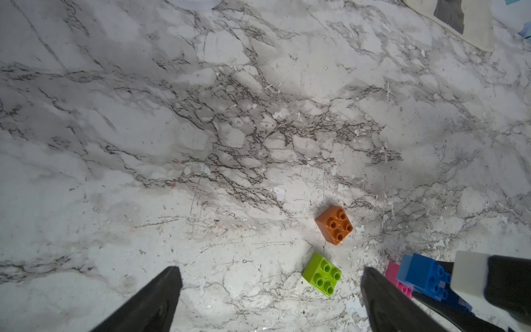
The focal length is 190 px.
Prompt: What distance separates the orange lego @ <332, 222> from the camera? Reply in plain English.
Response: From the viewpoint of this photo, the orange lego @ <332, 222> is 21.8 cm away.

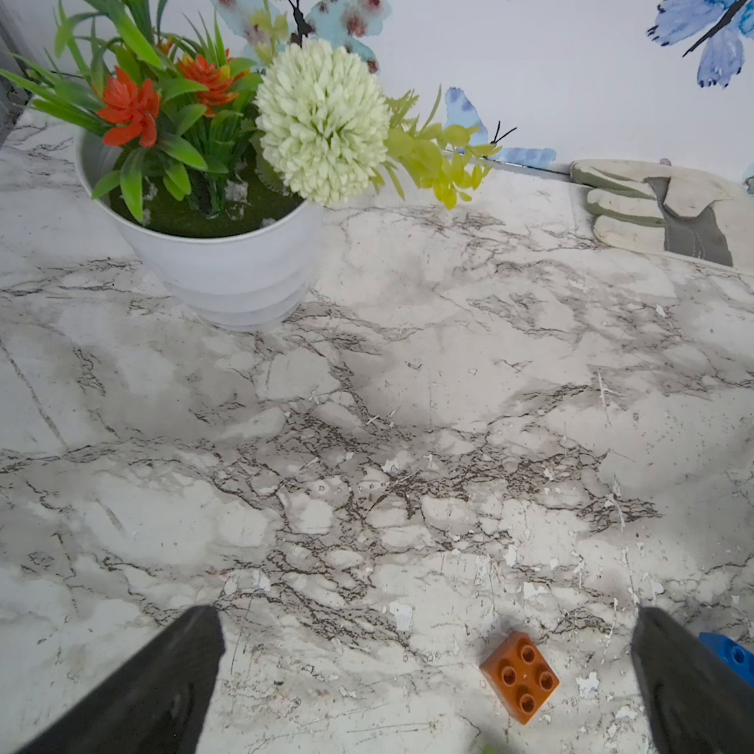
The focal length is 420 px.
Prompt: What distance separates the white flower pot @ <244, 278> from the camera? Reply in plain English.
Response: From the viewpoint of this photo, the white flower pot @ <244, 278> is 24.5 cm away.

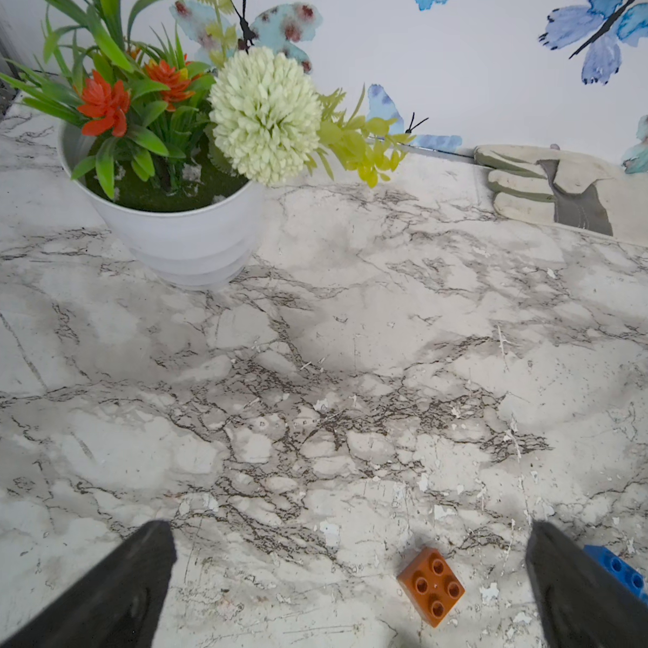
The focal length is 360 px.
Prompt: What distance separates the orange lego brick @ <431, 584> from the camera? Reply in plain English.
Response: From the viewpoint of this photo, the orange lego brick @ <431, 584> is 24.6 cm away.

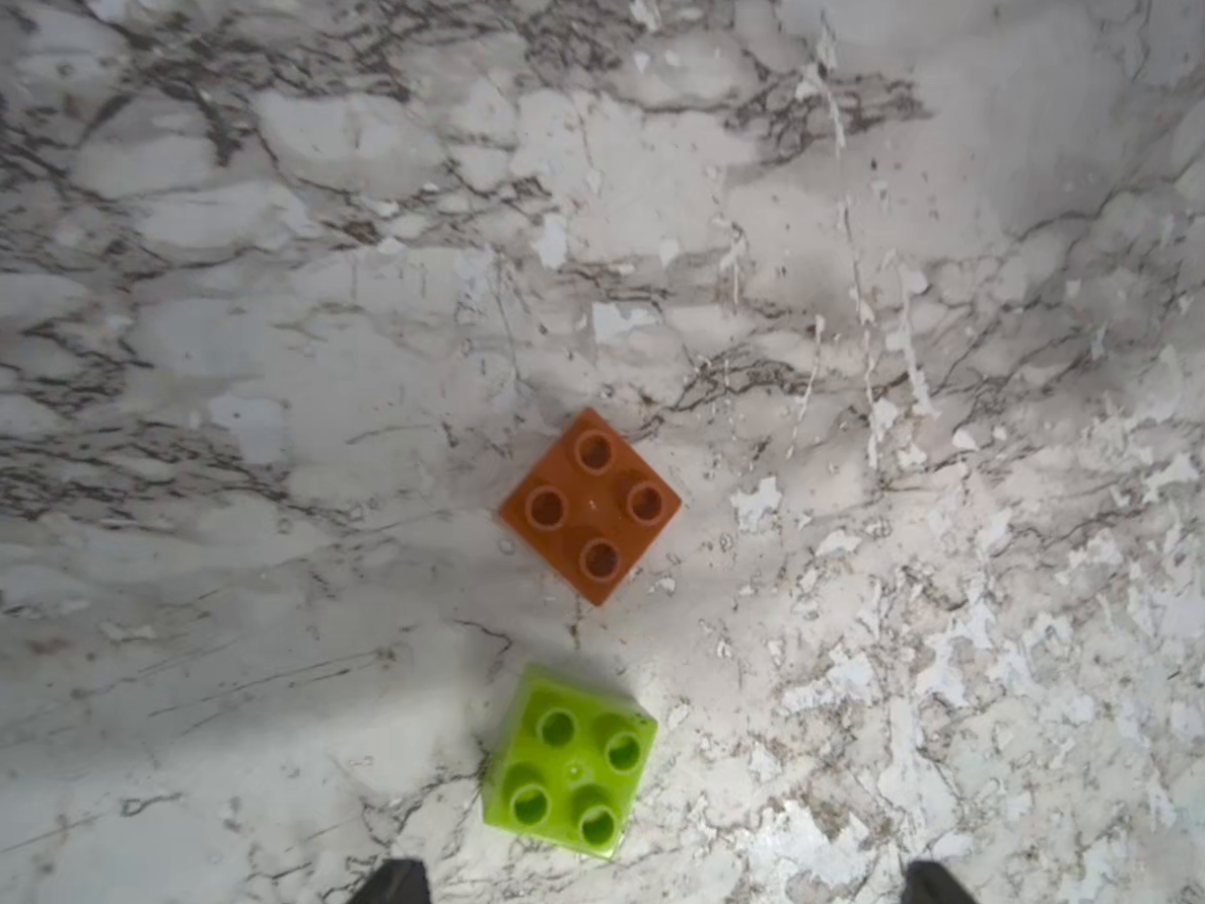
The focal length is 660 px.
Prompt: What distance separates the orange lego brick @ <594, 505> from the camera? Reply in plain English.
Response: From the viewpoint of this photo, the orange lego brick @ <594, 505> is 14.9 cm away.

